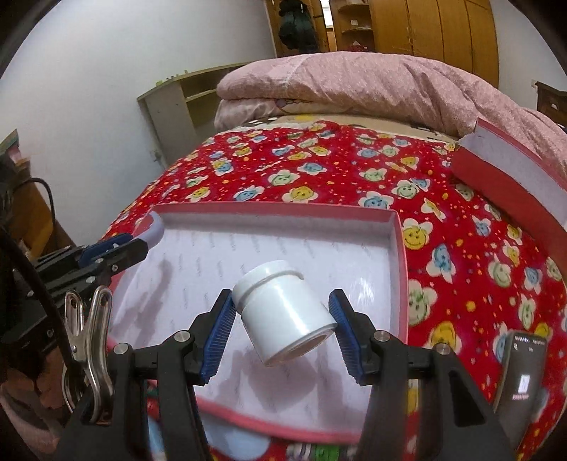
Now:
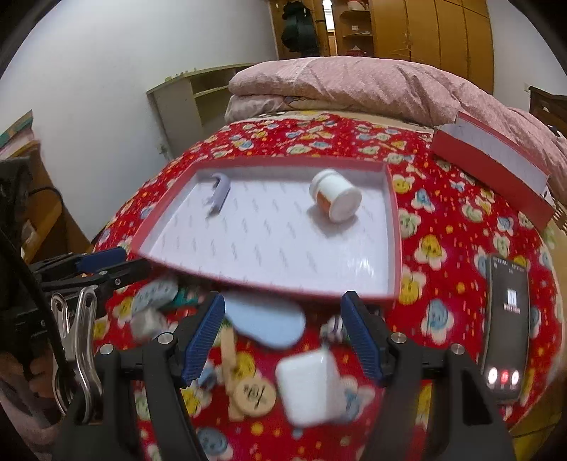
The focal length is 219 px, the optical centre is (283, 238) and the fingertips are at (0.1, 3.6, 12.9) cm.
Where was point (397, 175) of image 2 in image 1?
[410, 219]
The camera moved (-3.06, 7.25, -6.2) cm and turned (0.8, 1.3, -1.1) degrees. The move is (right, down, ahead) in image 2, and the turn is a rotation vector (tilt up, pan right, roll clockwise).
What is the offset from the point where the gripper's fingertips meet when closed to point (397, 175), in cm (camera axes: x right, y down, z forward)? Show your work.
Match in image 1: (410, 219)
Lens distortion: too large to triangulate
Depth ~ 26.5 cm
Right of the camera ~ 15.8 cm
Down from the camera ~ -8.8 cm
From the fingertips = (right, down, depth) - fingertips = (15.8, -8.8, 26.5) - (0.1, 3.6, 12.9) = (15.7, -12.4, 13.6) cm
If I closed now, would that point be between the fingertips? no
